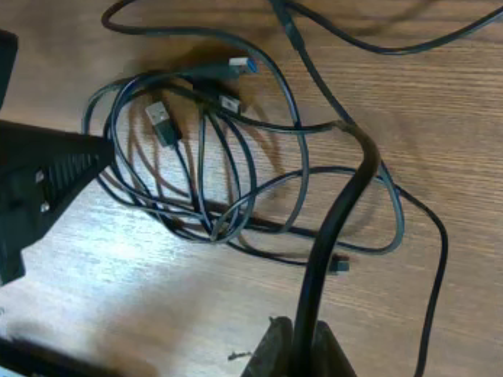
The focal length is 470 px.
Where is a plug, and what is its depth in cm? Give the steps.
Pixel: (165, 128)
Edges: (152, 103), (173, 145)
Apparent size = √((173 - 152)² + (145 - 103)²) = 47 px
Physical size ≈ 3.2 cm
Depth = focal length × physical size / apparent size = 470 × 3.2 / 47 = 32.0 cm
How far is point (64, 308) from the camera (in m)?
0.448
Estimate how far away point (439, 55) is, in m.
0.239
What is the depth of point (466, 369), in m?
0.288
